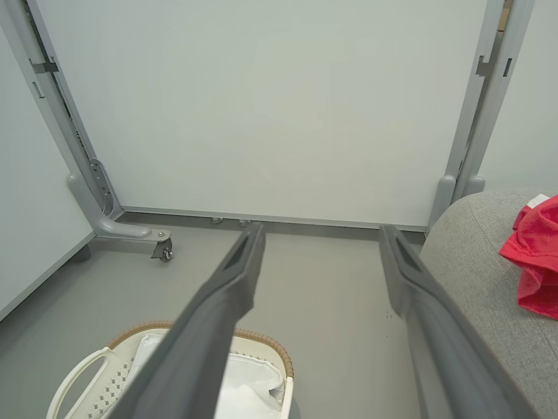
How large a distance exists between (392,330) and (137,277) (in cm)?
70.2

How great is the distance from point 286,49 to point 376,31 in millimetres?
195

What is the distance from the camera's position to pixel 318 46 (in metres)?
0.629

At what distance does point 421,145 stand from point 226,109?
1.620 feet

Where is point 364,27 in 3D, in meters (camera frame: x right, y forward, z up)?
(0.175, 0.590, 0.376)

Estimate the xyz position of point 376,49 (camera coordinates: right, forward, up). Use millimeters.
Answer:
(208, 604, 340)

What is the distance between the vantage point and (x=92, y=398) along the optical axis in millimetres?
431

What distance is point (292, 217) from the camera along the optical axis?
873 mm

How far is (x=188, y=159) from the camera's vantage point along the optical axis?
2.793 feet

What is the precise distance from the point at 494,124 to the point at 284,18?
1.721 ft

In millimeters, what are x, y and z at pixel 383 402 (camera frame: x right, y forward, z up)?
(193, 480, -359)

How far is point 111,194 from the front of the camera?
98.4 cm

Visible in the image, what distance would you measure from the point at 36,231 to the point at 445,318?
2.981ft

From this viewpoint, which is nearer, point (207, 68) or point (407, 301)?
point (407, 301)

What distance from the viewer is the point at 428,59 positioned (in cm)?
58.8

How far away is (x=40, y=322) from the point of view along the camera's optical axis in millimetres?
727

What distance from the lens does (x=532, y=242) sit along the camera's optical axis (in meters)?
0.234

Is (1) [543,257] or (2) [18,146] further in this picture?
(2) [18,146]

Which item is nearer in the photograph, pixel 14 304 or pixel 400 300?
pixel 400 300

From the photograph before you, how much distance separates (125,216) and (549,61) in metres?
1.259

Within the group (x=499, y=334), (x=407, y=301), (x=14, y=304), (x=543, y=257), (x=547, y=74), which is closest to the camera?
(x=407, y=301)

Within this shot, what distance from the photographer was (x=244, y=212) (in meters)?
0.903

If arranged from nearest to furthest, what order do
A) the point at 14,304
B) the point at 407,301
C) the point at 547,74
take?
the point at 407,301
the point at 547,74
the point at 14,304
